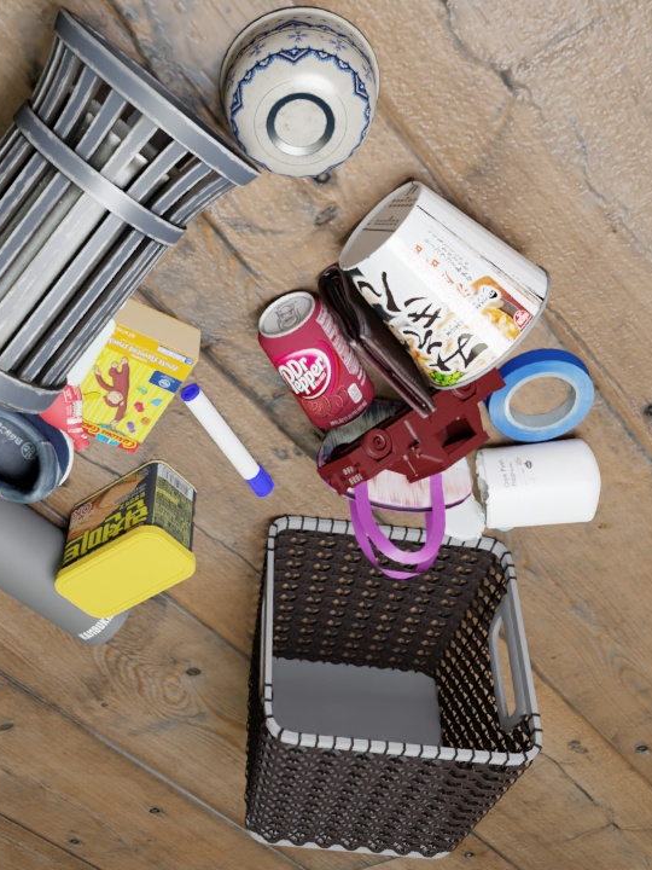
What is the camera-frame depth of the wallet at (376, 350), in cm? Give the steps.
Edge pixels: (320, 274), (432, 412)
Actual span across the view ≈ 14.2 cm
Apparent span = sqrt((432 - 320)^2 + (412 - 274)^2) = 178 px
Focal length ≈ 1110 px
Distance = focal length * actual span / apparent span = 1110 * 14.2 / 178 = 88.6 cm
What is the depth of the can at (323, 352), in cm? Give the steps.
Edge pixels: (276, 297), (353, 419)
Actual span across the view ≈ 12.1 cm
Apparent span = sqrt((353 - 276)^2 + (419 - 297)^2) = 144 px
Distance = focal length * actual span / apparent span = 1110 * 12.1 / 144 = 93.3 cm
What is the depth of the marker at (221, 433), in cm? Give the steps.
Edge pixels: (184, 386), (269, 494)
Actual span across the view ≈ 12.8 cm
Apparent span = sqrt((269 - 184)^2 + (494 - 386)^2) = 137 px
Distance = focal length * actual span / apparent span = 1110 * 12.8 / 137 = 103.7 cm
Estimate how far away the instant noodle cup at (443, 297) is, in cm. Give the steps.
Edge pixels: (357, 225), (513, 351)
Actual span across the view ≈ 15.2 cm
Apparent span = sqrt((513 - 357)^2 + (351 - 225)^2) = 201 px
Distance = focal length * actual span / apparent span = 1110 * 15.2 / 201 = 83.9 cm
